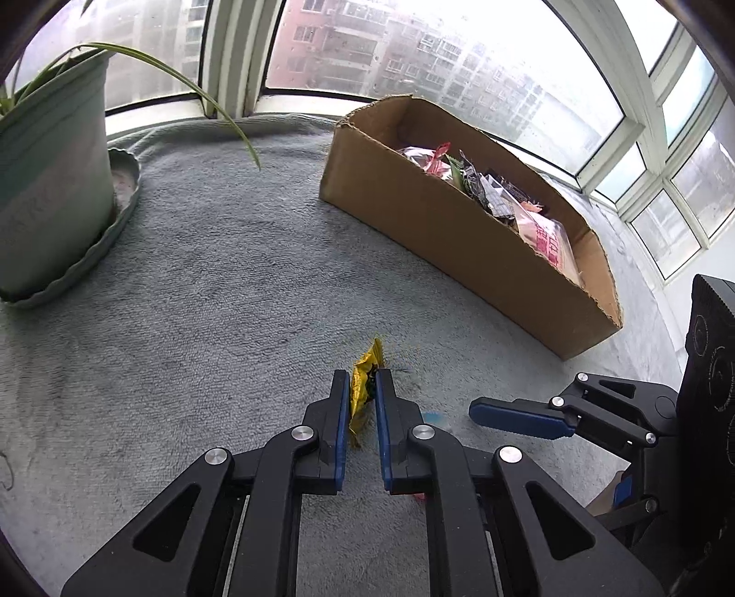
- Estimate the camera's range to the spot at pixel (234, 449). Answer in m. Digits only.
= 0.100
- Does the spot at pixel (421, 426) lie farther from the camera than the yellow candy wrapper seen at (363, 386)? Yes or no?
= No
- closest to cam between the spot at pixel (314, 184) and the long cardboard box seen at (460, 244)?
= long cardboard box seen at (460, 244)
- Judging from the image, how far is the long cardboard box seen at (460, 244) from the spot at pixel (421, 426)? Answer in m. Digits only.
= 0.122
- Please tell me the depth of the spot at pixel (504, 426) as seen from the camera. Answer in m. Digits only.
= 0.125
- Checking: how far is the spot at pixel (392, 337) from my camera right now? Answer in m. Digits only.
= 0.153
